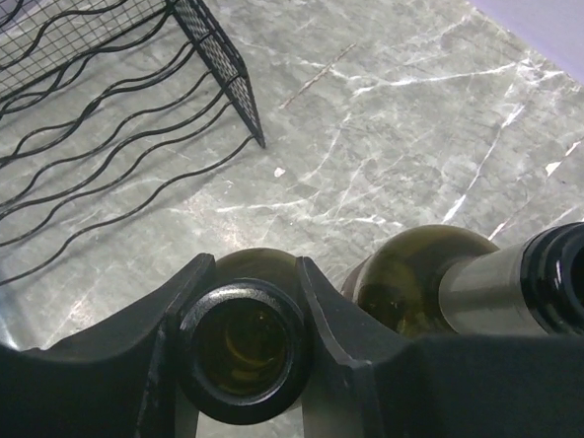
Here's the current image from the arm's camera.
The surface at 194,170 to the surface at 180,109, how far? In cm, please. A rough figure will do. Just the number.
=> 7
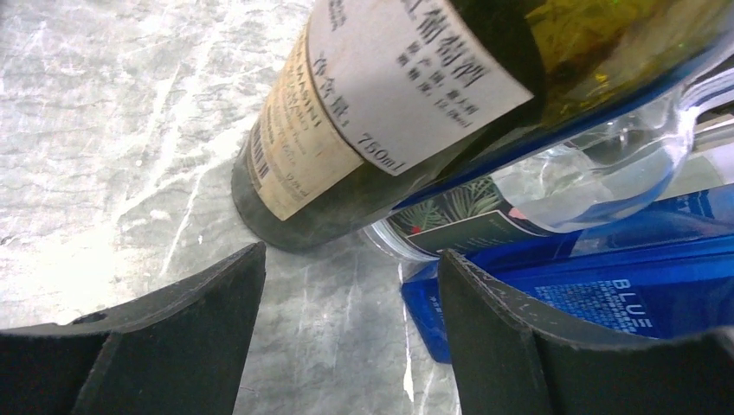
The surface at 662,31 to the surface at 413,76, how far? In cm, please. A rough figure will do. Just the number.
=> 4
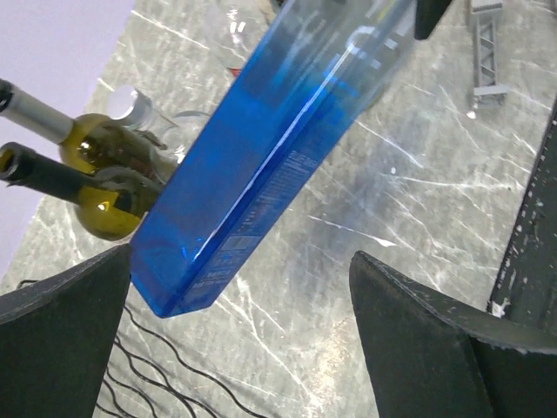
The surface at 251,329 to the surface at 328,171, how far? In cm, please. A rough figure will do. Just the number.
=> 22
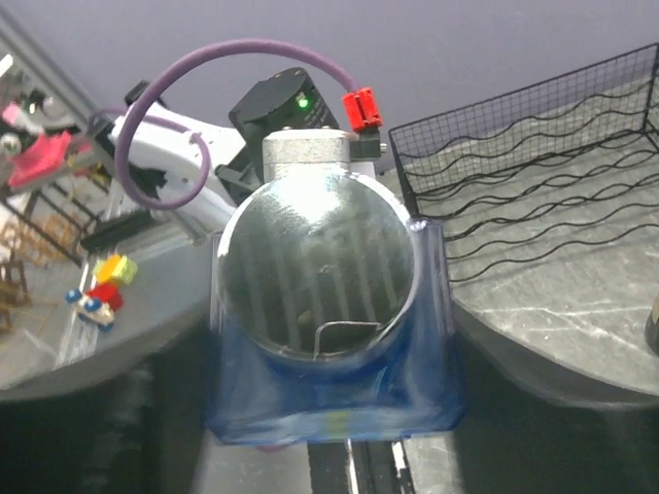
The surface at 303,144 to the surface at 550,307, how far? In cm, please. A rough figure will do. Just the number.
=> 47
